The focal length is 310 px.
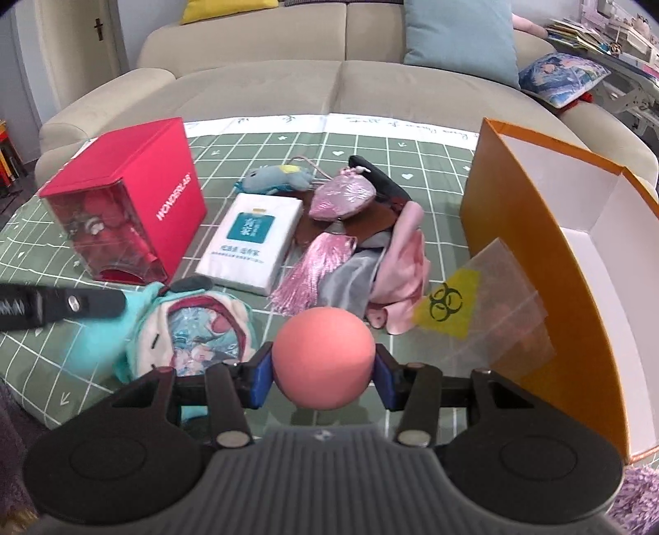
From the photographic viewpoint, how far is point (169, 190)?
24.5cm

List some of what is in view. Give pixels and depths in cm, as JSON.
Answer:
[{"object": "pink ball", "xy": [324, 357], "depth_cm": 12.5}, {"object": "green checked cloth", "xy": [77, 392], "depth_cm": 18.8}, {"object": "open orange box", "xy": [515, 231], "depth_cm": 18.7}, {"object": "white tissue pack", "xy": [251, 243], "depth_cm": 26.3}, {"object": "red box", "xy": [136, 198], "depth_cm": 20.0}, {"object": "teal plush pouch", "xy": [181, 333], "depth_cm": 18.8}]

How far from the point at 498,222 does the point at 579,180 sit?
19.2 centimetres

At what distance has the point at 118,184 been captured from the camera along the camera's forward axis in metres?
0.18

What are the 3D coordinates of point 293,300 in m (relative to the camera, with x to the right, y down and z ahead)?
(-0.023, 0.018, 0.239)

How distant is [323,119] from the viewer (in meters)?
0.53

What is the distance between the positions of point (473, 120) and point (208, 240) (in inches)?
23.36

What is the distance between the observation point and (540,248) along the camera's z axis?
0.500ft

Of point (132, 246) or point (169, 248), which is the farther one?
point (169, 248)

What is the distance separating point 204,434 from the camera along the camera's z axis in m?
0.17

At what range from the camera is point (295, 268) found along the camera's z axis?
249 mm

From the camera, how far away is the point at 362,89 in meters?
0.65

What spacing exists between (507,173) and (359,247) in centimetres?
13.7

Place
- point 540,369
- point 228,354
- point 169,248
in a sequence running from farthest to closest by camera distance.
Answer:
point 169,248 → point 228,354 → point 540,369

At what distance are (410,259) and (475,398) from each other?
0.16 m

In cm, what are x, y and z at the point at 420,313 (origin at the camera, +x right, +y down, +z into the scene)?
(7.1, 2.6, 21.9)

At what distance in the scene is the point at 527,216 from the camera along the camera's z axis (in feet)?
0.56

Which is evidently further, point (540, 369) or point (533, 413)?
point (540, 369)
